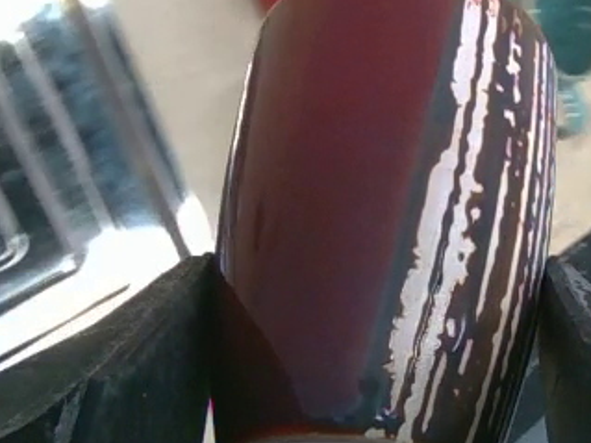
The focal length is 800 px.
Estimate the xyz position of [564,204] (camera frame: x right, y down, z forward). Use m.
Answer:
(0.220, -0.013, 0.630)

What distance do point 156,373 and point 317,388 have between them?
0.070 feet

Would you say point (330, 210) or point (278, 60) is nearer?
point (330, 210)

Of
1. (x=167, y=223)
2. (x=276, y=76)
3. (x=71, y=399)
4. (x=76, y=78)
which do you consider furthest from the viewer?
(x=167, y=223)

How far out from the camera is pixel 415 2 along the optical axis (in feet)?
0.45

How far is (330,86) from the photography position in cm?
13.2

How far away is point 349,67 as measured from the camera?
133mm

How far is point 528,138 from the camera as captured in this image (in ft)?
0.43

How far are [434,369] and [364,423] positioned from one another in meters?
0.01

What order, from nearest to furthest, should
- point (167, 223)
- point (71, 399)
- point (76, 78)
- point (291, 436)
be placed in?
point (71, 399), point (291, 436), point (76, 78), point (167, 223)

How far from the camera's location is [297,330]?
0.12m

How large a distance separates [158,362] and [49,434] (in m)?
0.03

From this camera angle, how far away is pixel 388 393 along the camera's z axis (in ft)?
0.36

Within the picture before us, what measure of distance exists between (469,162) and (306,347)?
3.8 cm

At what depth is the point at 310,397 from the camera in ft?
0.37

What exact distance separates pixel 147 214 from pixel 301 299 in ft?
1.14

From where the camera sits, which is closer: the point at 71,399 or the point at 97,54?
the point at 71,399

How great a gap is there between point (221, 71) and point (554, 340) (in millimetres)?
374

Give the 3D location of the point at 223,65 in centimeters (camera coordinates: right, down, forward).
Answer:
(-4.0, -9.0, 46.5)

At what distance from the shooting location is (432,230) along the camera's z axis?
0.12m

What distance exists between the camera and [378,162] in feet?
0.40

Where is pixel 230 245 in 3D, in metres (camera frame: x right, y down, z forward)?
(-0.010, 0.004, 0.133)

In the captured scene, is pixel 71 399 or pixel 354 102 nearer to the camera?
pixel 71 399
